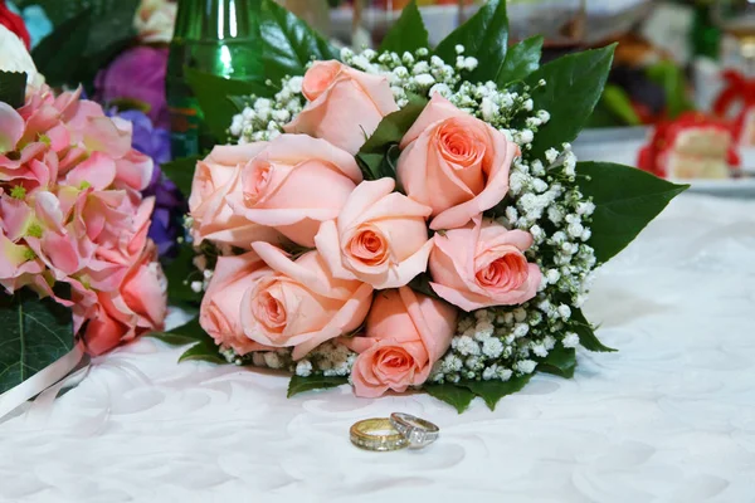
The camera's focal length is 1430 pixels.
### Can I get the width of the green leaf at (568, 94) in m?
Roughly 0.030m

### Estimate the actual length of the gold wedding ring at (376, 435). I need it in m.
Roughly 0.021m

